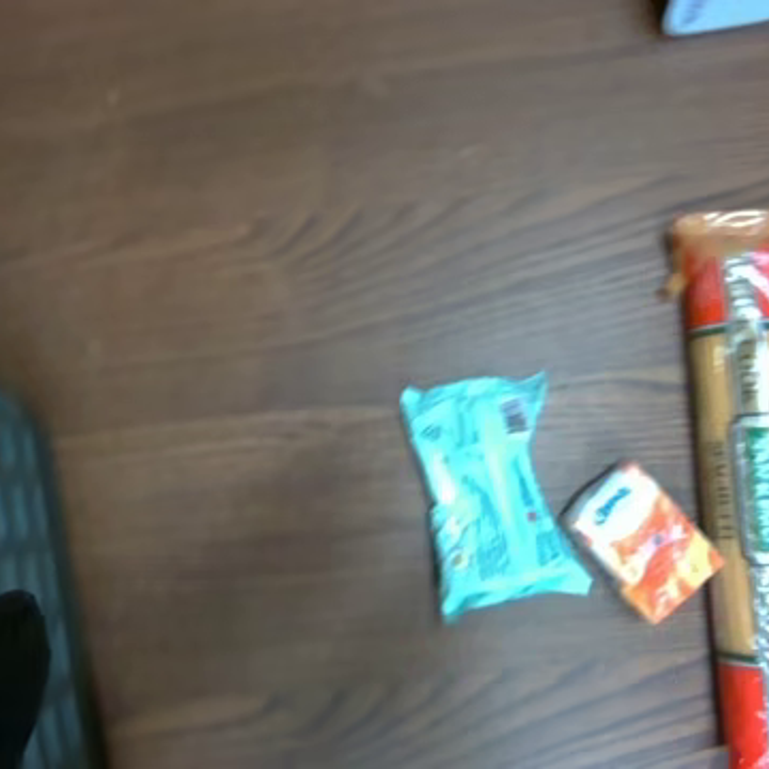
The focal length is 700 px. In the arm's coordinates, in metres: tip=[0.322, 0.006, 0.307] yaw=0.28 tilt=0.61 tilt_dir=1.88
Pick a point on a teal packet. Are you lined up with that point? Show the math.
Teal packet: pixel (507, 556)
Where the gripper would land, going straight down: (411, 527)
Gap right in the image ≈ 0.052 m
Gap up in the image ≈ -0.014 m
Image right, in the arm's axes = (cos(yaw), sin(yaw)) = (cos(0.28), sin(0.28)) = (0.961, 0.276)
Image up, in the arm's axes = (-sin(yaw), cos(yaw)) = (-0.276, 0.961)
Move = gap right × image right + gap up × image up = 0.052 × (0.961, 0.276) + (-0.014) × (-0.276, 0.961) = (0.054, 0.001) m
Goal = tip + move = (0.322, 0.006) + (0.054, 0.001) = (0.376, 0.007) m
Distance to move = √(0.054² + 0.001²) = 0.054 m
Lined up (within 0.02 m)? 0.054 ≥ 0.02, so no
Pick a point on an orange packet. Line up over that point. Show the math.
Orange packet: pixel (629, 524)
Where the gripper would land, going straight down: (411, 527)
Gap right in the image ≈ 0.119 m
Gap up in the image ≈ 0.003 m
Image right, in the arm's axes = (cos(yaw), sin(yaw)) = (cos(0.28), sin(0.28)) = (0.961, 0.276)
Image up, in the arm's axes = (-sin(yaw), cos(yaw)) = (-0.276, 0.961)
Move = gap right × image right + gap up × image up = 0.119 × (0.961, 0.276) + 0.003 × (-0.276, 0.961) = (0.114, 0.036) m
Goal = tip + move = (0.322, 0.006) + (0.114, 0.036) = (0.436, 0.042) m
Distance to move = √(0.114² + 0.036²) = 0.120 m
Already lined up (within 0.02 m)? 0.120 ≥ 0.02, so no
